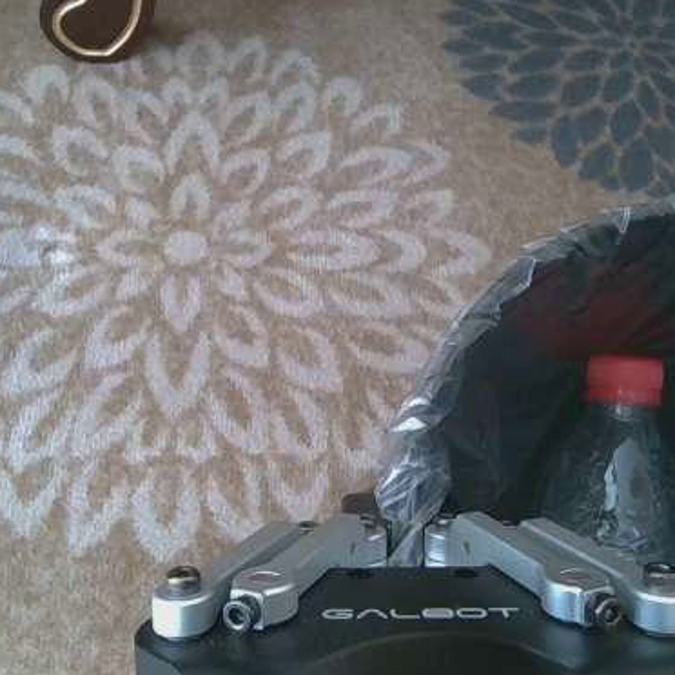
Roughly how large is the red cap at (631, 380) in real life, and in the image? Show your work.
Real size: about 2.6 cm
Edge pixels: (586, 377), (662, 383)
Size in the image = sqrt((662 - 586)^2 + (383 - 377)^2) = 76 px
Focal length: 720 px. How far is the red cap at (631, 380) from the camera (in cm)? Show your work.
Depth = focal length * real size / size in the image = 720 * 2.6 / 76 = 24.6 cm
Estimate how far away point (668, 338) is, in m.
0.245
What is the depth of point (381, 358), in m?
0.506
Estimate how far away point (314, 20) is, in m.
0.651
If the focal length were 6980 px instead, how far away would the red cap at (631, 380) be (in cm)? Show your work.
Depth = focal length * real size / size in the image = 6980 * 2.6 / 76 = 238.8 cm
